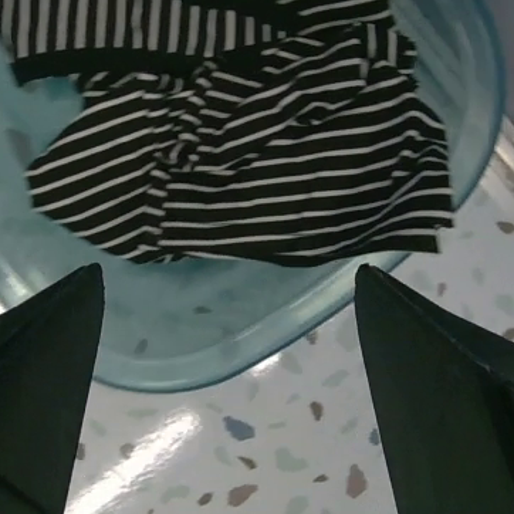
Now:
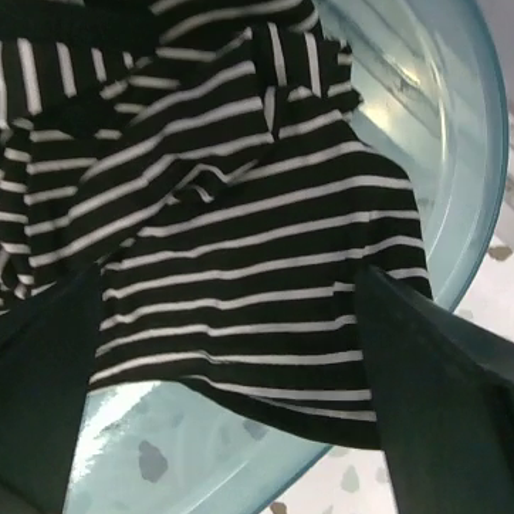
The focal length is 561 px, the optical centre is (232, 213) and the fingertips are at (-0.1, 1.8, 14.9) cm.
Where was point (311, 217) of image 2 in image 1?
[380, 140]
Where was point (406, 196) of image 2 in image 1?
[440, 133]
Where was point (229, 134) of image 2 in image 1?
[339, 78]
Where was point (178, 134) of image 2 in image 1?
[306, 77]
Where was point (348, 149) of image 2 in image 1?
[408, 96]
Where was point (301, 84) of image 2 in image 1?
[385, 59]
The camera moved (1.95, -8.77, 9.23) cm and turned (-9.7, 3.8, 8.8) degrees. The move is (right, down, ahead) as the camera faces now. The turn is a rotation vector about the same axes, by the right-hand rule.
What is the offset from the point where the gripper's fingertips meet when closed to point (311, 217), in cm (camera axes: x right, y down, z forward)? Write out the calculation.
In image 1: (380, 140)
Lens distortion: small
With the camera's turn undone = (380, 140) rotated by (9.7, -3.8, -8.8) degrees = (325, 23)
Shift in y = 23 - 217 = -194 px
Pixels from centre = 23 - 213 = -190 px
Depth = (focal length × move down - pixels from centre × move ahead) / shift = (561 × (-8.77) - (-190) × 9.23) / (-194) = (-4919.97 - (-1753.7)) / (-194) = -3166.27 / (-194) = 16.3 cm
Right of the camera = (x - centre x) × depth / focal length = (311 - 232) × 16.3 / 561 = 2.3 cm
Down from the camera = (y - centre y) × depth / focal length = (217 - 213) × 16.3 / 561 = 0.1 cm
From the fingertips = (right, down, depth) - fingertips = (2.3, 0.1, 16.3) - (-0.1, 1.8, 14.9) = (2.4, -1.7, 1.4) cm
Between the fingers? no
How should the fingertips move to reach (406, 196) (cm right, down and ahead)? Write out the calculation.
In image 1: (440, 133)
Lens distortion: small
With the camera's turn undone = (440, 133) rotated by (9.7, -3.8, -8.8) degrees = (385, 7)
Shift in y = 7 - 196 = -189 px
Pixels from centre = 7 - 213 = -206 px
Depth = (focal length × move down - pixels from centre × move ahead) / shift = (561 × (-8.77) - (-206) × 9.23) / (-189) = (-4919.97 - (-1901.38)) / (-189) = -3018.59 / (-189) = 16.0 cm
Right of the camera = (x - centre x) × depth / focal length = (406 - 232) × 16.0 / 561 = 5.0 cm
Down from the camera = (y - centre y) × depth / focal length = (196 - 213) × 16.0 / 561 = -0.5 cm
From the fingertips = (right, down, depth) - fingertips = (5.0, -0.5, 16.0) - (-0.1, 1.8, 14.9) = (5.1, -2.3, 1.1) cm
Between the fingers? no
